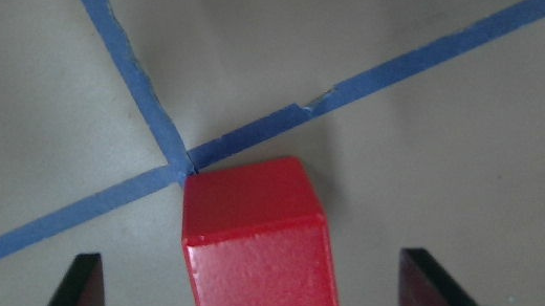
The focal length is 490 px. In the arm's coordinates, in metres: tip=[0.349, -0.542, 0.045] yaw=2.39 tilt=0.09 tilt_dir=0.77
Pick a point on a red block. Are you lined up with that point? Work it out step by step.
Red block: at (259, 258)
Where the gripper would land: (247, 260)
Gap right in the image ≈ 0.004 m
Gap up in the image ≈ 0.000 m
Image right, in the arm's axes = (cos(yaw), sin(yaw)) = (cos(2.39), sin(2.39)) = (-0.731, 0.683)
Image up, in the arm's axes = (-sin(yaw), cos(yaw)) = (-0.683, -0.731)
Move = gap right · image right + gap up · image up = 0.004 · (-0.731, 0.683) + 0.000 · (-0.683, -0.731) = (-0.003, 0.003) m
New position = tip + move = (0.349, -0.542) + (-0.003, 0.003) = (0.346, -0.539) m
Length of the move = √((-0.003)² + 0.003²) = 0.004 m
Lined up (within 0.02 m)? 0.004 < 0.02, so yes
